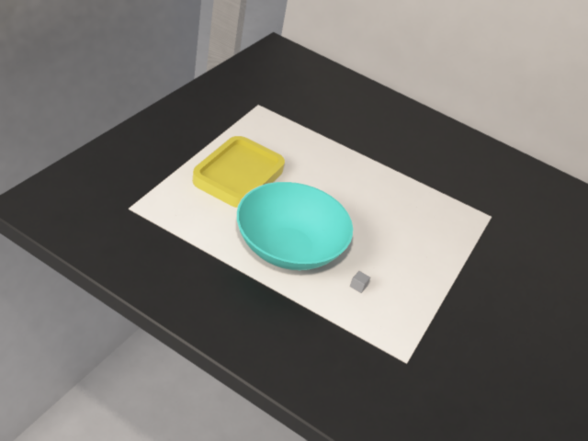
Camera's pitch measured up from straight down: 48°
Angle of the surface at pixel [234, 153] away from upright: 89°
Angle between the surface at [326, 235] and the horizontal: 41°
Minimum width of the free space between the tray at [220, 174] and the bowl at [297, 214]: 0.024 m
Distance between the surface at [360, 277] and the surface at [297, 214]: 0.134 m
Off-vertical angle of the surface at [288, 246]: 90°
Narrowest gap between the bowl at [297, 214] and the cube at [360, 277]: 0.032 m
